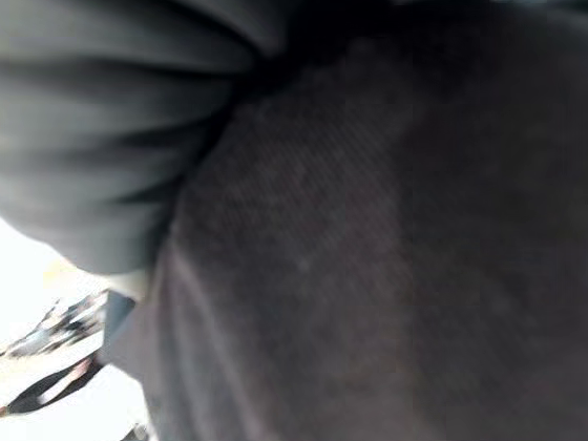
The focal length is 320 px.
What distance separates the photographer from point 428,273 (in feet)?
0.232

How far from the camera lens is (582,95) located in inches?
2.74

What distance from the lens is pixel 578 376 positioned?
0.080 m

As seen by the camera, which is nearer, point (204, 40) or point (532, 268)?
point (204, 40)

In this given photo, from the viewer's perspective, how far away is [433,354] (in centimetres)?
6.7

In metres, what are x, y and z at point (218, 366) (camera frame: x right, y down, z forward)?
(-0.019, 0.036, 0.076)

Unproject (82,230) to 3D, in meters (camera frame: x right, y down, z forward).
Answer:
(-0.054, 0.003, 0.077)

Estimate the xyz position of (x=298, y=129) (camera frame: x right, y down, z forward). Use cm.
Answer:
(0.1, -2.1, 7.6)

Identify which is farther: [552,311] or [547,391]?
[547,391]

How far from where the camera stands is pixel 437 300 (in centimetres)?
7.0

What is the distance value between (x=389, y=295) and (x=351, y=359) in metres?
0.016

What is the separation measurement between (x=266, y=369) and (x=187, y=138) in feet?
0.183

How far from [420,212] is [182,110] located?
60 mm

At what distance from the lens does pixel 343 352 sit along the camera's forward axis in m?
0.069

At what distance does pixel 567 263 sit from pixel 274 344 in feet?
0.200

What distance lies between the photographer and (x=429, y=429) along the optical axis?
0.231 feet

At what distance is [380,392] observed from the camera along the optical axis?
6.7cm

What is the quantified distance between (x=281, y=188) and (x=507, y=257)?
6.5 cm

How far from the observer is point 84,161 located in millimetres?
63

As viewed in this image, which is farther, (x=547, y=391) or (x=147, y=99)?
(x=547, y=391)
